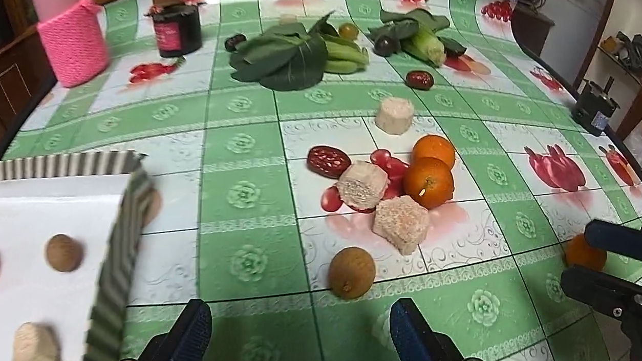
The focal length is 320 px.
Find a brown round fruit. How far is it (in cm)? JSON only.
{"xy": [351, 272], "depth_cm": 14.7}
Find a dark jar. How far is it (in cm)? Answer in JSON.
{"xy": [176, 28], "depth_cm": 28.7}
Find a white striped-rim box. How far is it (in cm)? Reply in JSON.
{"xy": [116, 243], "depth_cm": 13.4}
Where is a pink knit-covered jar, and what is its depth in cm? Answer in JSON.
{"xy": [72, 34], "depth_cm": 24.0}
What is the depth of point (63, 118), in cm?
25.3
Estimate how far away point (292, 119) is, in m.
0.239
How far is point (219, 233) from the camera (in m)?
0.176
